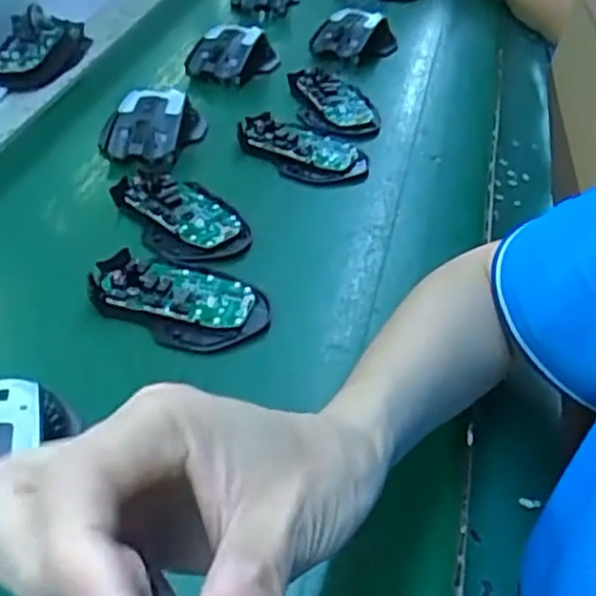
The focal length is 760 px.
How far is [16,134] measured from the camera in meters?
0.646

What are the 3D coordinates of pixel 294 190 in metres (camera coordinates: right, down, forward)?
(-0.003, -0.087, 0.615)

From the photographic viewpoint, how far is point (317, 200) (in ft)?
1.988

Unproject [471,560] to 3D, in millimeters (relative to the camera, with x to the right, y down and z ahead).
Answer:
(85, 128, 373)

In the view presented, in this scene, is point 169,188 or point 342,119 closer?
point 169,188

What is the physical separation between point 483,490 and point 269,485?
23.6 centimetres

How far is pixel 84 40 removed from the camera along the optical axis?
79.8 cm

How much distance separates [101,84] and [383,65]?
11.55 inches

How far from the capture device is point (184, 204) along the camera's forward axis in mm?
565

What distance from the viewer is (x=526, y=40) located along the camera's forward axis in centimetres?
86.8

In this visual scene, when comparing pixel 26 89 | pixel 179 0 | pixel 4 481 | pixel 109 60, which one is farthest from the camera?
pixel 179 0

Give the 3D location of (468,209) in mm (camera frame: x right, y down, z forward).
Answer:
(138, -72, 614)

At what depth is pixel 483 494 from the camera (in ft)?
1.330

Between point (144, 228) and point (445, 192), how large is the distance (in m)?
0.249

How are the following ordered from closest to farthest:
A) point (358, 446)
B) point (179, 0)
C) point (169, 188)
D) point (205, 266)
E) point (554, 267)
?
point (358, 446)
point (554, 267)
point (205, 266)
point (169, 188)
point (179, 0)

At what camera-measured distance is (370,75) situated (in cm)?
78.6

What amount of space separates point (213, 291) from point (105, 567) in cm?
34.4

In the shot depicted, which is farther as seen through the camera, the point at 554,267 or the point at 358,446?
the point at 554,267

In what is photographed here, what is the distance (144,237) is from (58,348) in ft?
0.393

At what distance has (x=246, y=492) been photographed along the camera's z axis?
20.1 centimetres

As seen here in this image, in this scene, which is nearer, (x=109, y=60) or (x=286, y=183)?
(x=286, y=183)

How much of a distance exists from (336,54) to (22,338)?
1.540 feet

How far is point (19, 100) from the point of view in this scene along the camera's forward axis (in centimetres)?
69.2
